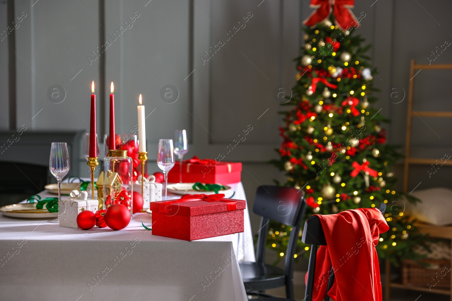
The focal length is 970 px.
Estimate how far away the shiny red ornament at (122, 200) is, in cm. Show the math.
Edges: (124, 189), (129, 210)
True size ~ 7.8 cm
Size in the image = sqrt((129 - 124)**2 + (210 - 189)**2) = 22 px
Depth = focal length * true size / size in the image = 970 * 7.8 / 22 = 343.9 cm
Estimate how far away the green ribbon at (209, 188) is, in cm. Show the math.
Edges: (193, 184), (226, 189)
True size ~ 13.3 cm
Size in the image = sqrt((226 - 193)**2 + (189 - 184)**2) = 33 px
Depth = focal length * true size / size in the image = 970 * 13.3 / 33 = 390.9 cm
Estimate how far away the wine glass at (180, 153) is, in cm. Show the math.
Edges: (181, 129), (181, 182)
True size ~ 23.5 cm
Size in the image = 182 - 129 = 53 px
Depth = focal length * true size / size in the image = 970 * 23.5 / 53 = 430.1 cm
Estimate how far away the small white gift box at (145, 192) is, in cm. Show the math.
Edges: (143, 176), (144, 208)
True size ~ 12.1 cm
Size in the image = sqrt((144 - 143)**2 + (208 - 176)**2) = 32 px
Depth = focal length * true size / size in the image = 970 * 12.1 / 32 = 366.8 cm
